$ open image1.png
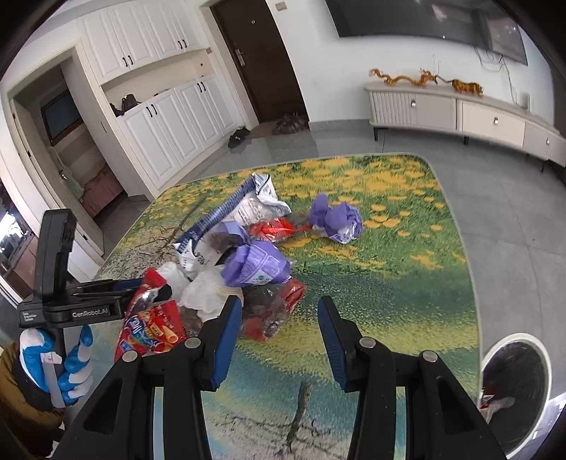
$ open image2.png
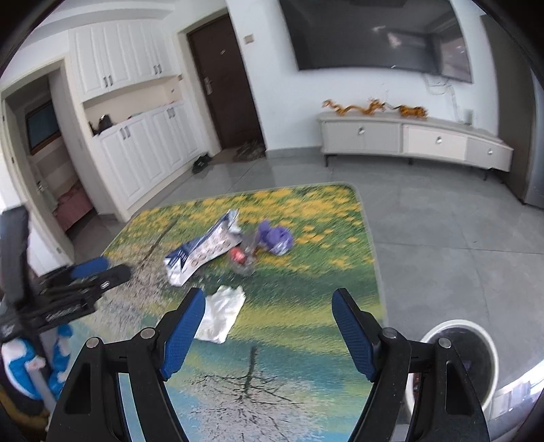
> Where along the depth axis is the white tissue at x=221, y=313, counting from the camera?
216 millimeters
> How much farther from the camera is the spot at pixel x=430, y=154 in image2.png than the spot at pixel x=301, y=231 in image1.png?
906 millimeters
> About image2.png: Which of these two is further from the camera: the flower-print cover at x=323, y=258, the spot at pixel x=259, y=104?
the spot at pixel x=259, y=104
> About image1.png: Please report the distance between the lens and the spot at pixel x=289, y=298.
142 millimeters
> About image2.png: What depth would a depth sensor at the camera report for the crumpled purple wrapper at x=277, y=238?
259 millimeters
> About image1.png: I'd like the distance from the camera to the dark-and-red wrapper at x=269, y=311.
145 millimeters
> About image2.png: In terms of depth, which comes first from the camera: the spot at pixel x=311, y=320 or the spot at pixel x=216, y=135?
the spot at pixel x=311, y=320
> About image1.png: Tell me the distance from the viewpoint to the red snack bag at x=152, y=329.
143 millimeters
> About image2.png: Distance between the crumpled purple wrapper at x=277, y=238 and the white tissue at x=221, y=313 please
112 millimeters
